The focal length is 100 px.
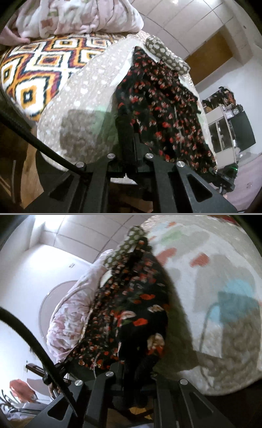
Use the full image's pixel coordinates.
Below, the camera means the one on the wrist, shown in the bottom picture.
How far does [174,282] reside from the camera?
16.6cm

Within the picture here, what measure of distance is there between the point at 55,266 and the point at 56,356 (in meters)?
1.953

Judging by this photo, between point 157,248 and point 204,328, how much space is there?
315 mm

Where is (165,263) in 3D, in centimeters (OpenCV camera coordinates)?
(9.2, -16.1, 20.2)

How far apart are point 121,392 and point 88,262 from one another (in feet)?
9.104

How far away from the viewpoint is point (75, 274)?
1.686 m

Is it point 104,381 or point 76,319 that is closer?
point 104,381

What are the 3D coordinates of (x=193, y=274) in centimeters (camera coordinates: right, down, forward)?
(11.3, -9.2, 13.0)

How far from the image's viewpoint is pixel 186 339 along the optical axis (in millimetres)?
121

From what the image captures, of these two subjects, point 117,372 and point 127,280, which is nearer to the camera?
point 117,372

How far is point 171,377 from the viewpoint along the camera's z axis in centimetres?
11.7

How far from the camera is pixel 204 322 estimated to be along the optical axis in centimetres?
10.5

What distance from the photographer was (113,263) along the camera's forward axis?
0.612 meters

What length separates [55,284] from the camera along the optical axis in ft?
4.521

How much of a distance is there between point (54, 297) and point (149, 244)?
1709 millimetres

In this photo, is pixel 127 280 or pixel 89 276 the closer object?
pixel 127 280

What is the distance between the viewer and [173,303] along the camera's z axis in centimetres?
15.5

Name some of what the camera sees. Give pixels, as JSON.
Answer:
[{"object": "pastel-patched quilt", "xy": [220, 296]}]
